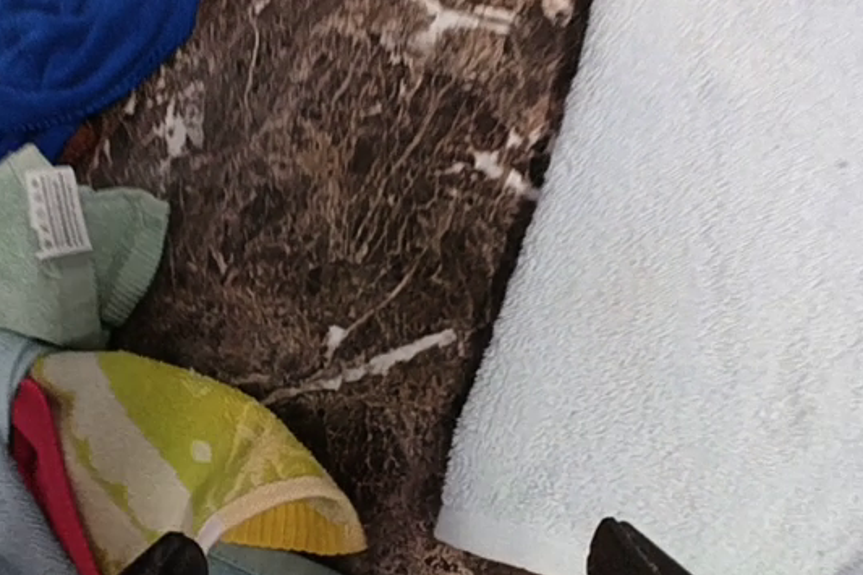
> Of the two upright gridlines in a rule-of-thirds overlay, which one, left or right, is closer to the yellow towel at [170, 451]?
Left
> Measured horizontally, which side edge of the photo is a shorter distance from the yellow towel at [170, 451]: right or left?
Left
